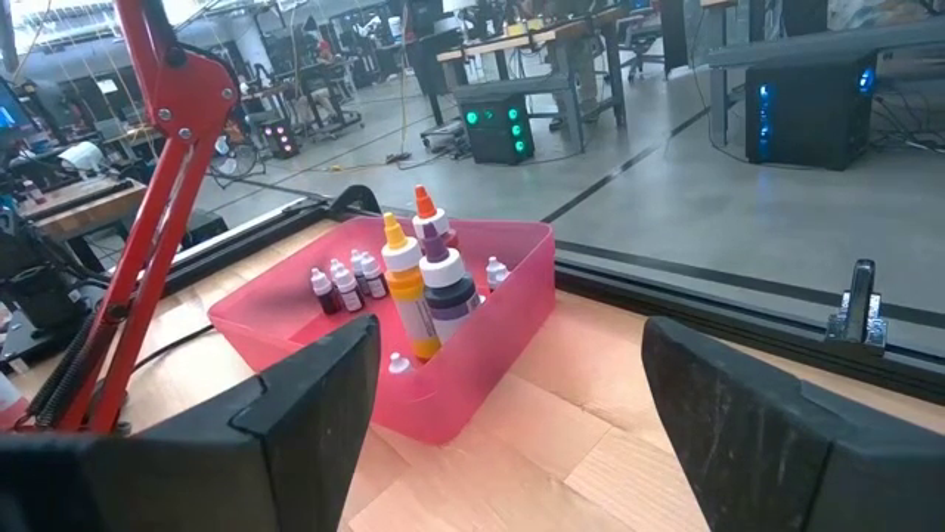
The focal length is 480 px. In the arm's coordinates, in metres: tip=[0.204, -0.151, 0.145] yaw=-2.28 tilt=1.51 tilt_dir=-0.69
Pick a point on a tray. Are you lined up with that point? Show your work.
Tray: at (443, 392)
Where the gripper would land if lowered vertically: below the picture
Error right in the picture ~ -0.060 m
Error up in the picture ~ 0.134 m
Picture right, in the arm's axes = (cos(yaw), sin(yaw)) = (cos(-2.28), sin(-2.28)) = (-0.651, -0.759)
Picture up, in the arm's axes = (-sin(yaw), cos(yaw)) = (0.759, -0.651)
Move = error right * picture right + error up * picture up = -0.060 * (-0.651, -0.759) + 0.134 * (0.759, -0.651) = (0.141, -0.042) m
Goal = tip + move = (0.204, -0.151) + (0.141, -0.042) = (0.345, -0.193) m
Distance to move = sqrt(0.141**2 + (-0.042)**2) = 0.147 m
Lined up (within 0.02 m)? 0.147 >= 0.02, so no
